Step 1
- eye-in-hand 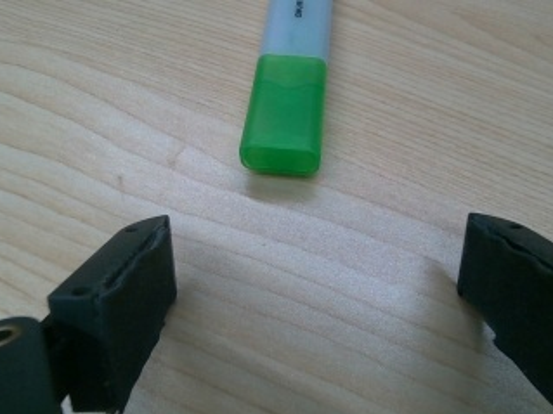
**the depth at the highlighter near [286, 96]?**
I'd estimate 11.8 centimeters.

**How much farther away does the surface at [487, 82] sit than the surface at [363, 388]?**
Something like 4.9 centimeters.

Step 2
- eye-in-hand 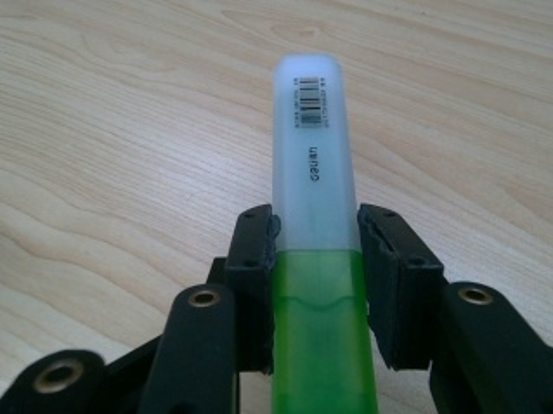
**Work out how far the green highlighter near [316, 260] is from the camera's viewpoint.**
8.6 centimeters.

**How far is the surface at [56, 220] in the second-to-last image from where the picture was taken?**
Somewhere near 11.6 centimeters.

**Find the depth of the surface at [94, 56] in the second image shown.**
About 23.5 centimeters.

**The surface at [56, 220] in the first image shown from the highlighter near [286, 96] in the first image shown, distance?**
Close to 8.1 centimeters.

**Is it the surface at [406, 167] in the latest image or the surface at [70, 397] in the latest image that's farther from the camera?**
The surface at [406, 167] in the latest image sits farther back.

